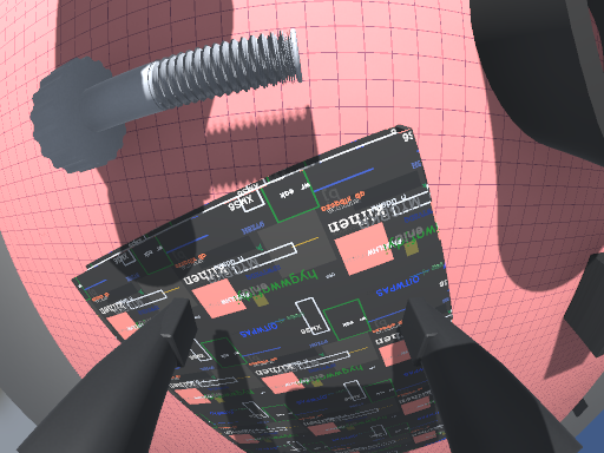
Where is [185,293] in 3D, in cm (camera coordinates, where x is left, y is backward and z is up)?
(4.6, -10.8, -2.6)

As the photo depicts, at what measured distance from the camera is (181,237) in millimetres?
97

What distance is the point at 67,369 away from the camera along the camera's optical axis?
142.8 cm

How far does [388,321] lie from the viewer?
0.11m

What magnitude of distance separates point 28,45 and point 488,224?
0.23m

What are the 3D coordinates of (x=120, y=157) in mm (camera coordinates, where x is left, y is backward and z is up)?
(72, -99, 28)

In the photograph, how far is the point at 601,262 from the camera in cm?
10.3

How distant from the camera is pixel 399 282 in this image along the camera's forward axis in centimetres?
10.3

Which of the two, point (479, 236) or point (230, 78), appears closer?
point (230, 78)

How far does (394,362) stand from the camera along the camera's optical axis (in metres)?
0.12

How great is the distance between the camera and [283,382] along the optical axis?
0.13m

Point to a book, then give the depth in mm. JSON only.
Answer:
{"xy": [297, 301], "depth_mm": 107}

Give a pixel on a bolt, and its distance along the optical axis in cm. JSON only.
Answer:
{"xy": [146, 92], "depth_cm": 6.5}

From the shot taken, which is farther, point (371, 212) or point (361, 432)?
point (361, 432)

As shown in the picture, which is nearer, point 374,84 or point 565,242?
point 374,84

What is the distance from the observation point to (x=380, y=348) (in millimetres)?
118

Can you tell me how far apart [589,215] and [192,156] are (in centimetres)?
19.5

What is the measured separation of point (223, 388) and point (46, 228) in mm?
128
